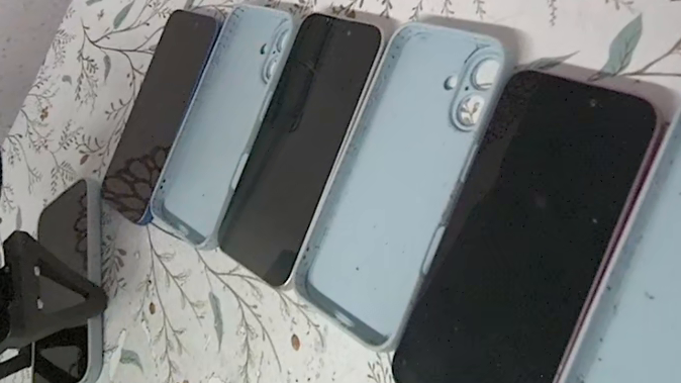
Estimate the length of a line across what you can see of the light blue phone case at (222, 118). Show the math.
Real span ≈ 15.3 cm
Opposite edges: (178, 237), (264, 6)
Span in pixels = √((264 − 178)² + (237 − 6)²) = 246 px
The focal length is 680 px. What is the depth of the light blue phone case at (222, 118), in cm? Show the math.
Depth = focal length × real span / span in pixels = 680 × 15.3 / 246 = 42.3 cm
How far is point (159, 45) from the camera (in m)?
0.51
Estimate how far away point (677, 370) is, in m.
0.24
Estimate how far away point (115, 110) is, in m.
0.55
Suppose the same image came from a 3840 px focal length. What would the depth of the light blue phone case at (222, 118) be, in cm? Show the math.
Depth = focal length × real span / span in pixels = 3840 × 15.3 / 246 = 238.8 cm
